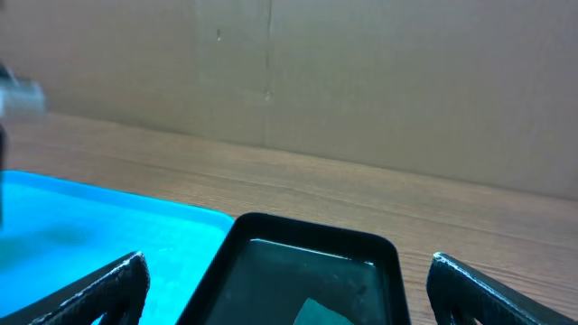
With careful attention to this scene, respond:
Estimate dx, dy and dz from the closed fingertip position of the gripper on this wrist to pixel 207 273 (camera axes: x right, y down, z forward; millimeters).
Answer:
(-76, 73, 187)

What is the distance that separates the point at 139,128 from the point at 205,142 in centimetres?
17.7

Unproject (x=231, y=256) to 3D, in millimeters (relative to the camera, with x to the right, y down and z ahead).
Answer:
(-62, 109, 334)

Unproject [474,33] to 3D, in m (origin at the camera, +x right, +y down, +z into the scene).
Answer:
(0.315, -0.214, 0.486)

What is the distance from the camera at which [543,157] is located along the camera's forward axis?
0.550 metres

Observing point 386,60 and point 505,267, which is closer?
point 505,267

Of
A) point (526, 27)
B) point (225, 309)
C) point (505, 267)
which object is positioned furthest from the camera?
point (526, 27)

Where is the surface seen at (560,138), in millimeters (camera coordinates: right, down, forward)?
(501, -42, 530)

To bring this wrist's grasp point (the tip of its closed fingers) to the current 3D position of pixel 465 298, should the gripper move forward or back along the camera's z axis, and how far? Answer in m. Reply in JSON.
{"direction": "back", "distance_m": 0.019}

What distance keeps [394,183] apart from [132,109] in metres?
0.617

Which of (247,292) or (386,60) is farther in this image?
(386,60)

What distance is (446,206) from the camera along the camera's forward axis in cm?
50.2

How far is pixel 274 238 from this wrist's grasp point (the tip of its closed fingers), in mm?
285

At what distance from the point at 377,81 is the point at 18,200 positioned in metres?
0.602

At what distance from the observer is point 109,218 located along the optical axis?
1.283 ft

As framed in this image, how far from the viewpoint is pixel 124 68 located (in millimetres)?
655

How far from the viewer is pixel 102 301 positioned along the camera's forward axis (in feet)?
0.239

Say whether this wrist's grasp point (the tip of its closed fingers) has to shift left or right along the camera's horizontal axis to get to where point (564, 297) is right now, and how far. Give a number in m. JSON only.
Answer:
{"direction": "right", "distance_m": 0.323}

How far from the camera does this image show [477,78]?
514 millimetres

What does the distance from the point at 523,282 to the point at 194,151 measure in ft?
1.875

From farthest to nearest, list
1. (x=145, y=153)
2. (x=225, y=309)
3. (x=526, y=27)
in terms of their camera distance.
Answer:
(x=145, y=153), (x=526, y=27), (x=225, y=309)

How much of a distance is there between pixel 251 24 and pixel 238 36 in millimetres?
34

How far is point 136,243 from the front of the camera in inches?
13.92

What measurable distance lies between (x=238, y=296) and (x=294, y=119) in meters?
0.399

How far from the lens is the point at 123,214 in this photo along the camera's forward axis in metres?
0.400

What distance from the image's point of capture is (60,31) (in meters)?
0.652
